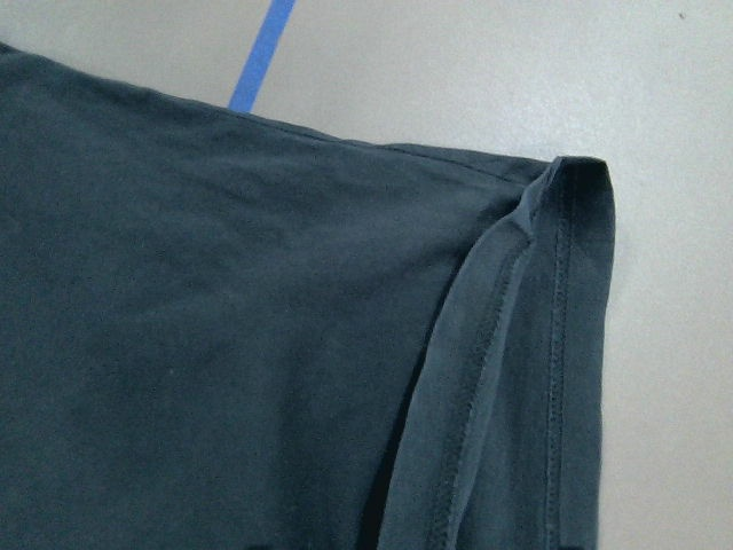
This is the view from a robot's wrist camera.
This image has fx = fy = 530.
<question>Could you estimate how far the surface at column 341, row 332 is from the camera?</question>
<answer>Looks like 195 mm.</answer>
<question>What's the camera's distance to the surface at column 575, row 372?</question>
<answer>I'd say 201 mm.</answer>
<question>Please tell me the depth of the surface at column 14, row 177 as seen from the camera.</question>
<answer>It's 204 mm away.</answer>
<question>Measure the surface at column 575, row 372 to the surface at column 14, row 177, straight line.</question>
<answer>approx 228 mm</answer>
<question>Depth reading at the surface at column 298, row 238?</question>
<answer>Its depth is about 206 mm.</answer>
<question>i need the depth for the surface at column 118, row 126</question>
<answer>Roughly 215 mm.</answer>
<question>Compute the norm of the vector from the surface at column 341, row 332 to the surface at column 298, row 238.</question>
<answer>41 mm</answer>
